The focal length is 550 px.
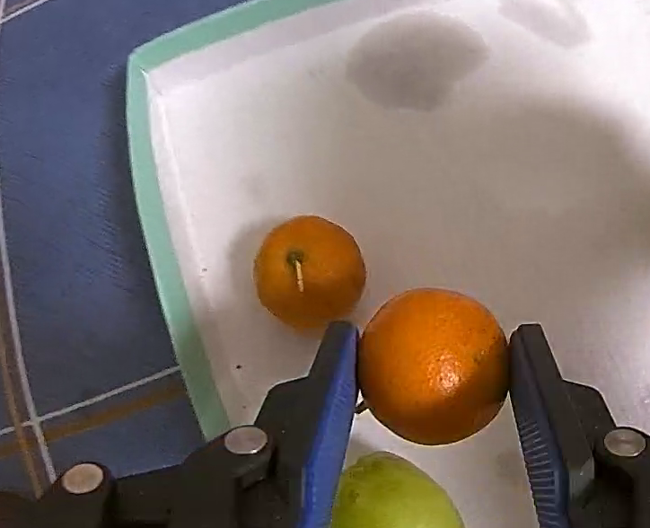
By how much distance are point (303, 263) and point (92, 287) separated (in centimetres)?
9.6

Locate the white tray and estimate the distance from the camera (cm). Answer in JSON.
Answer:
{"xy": [148, 134], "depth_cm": 19.9}

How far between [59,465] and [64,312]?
0.06 meters

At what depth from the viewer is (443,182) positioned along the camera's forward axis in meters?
0.20

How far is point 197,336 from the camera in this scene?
17.4 cm

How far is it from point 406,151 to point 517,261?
59mm

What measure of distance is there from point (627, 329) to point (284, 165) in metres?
0.14

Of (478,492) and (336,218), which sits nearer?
(478,492)

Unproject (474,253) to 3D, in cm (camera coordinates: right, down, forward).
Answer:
(5.2, -0.3, 18.9)

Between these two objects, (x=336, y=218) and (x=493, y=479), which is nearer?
(x=493, y=479)

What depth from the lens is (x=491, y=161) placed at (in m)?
0.20

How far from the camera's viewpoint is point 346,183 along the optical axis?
203 millimetres

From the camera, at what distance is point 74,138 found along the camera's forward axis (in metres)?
0.23

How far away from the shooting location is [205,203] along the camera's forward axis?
20.7 cm

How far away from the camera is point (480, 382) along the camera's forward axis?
0.341 feet

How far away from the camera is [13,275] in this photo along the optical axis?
0.21m

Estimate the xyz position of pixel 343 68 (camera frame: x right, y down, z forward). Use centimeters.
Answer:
(0.6, -8.1, 21.9)

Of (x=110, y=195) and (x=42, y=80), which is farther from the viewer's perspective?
(x=42, y=80)
